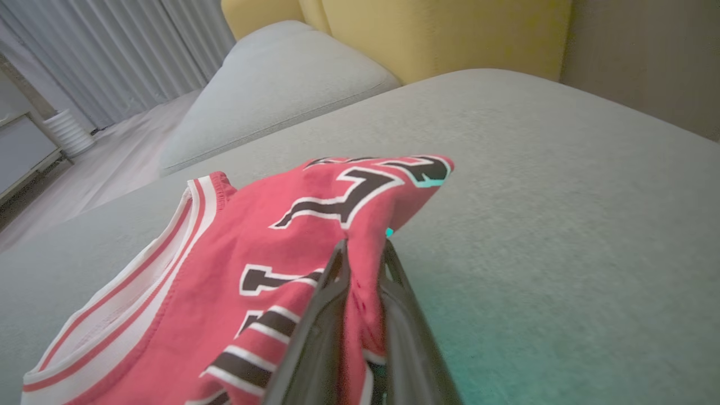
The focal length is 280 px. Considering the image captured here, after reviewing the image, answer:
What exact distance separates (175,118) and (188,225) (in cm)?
277.4

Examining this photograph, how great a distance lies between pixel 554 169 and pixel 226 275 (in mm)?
219

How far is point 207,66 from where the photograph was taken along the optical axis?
3010mm

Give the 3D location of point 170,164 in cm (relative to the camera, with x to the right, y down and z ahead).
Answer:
(-37.9, -12.0, 54.6)

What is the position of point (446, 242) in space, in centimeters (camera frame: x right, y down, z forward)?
(5.3, 1.1, 17.1)

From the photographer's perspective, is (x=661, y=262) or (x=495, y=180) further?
(x=495, y=180)

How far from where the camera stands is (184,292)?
0.418 ft

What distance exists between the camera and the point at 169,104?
2906mm

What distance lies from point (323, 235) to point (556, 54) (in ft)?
2.178

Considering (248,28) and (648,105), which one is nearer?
(648,105)

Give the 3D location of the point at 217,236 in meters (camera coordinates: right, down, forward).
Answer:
(-0.071, 0.006, 0.137)

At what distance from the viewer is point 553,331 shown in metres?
0.124

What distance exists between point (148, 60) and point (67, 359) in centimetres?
386.9

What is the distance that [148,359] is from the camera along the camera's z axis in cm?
12.0

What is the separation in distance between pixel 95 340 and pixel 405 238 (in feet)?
0.575

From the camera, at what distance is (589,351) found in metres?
0.115

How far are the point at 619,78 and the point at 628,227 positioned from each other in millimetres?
490

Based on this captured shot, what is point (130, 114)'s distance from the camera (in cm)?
308.5

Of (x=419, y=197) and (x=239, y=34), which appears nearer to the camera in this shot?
(x=419, y=197)

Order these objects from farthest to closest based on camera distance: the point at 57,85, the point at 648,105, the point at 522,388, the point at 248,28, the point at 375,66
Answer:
the point at 57,85, the point at 248,28, the point at 375,66, the point at 648,105, the point at 522,388

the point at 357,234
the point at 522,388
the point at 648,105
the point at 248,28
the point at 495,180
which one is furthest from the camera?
the point at 248,28

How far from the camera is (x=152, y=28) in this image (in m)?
2.684

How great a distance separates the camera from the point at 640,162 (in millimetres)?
178
